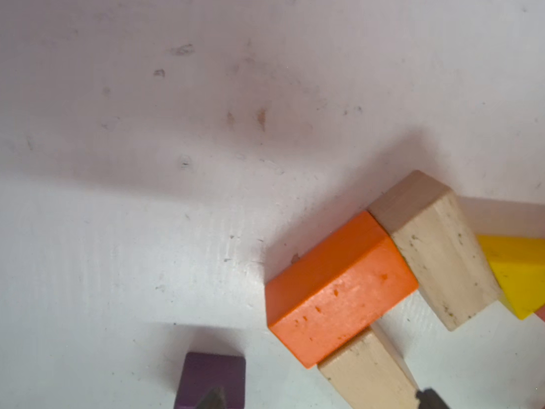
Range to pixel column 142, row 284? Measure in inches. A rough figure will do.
6
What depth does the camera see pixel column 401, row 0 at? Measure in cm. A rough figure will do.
12
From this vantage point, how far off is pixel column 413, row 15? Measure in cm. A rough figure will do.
13
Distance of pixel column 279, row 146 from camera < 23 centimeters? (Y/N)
Y.
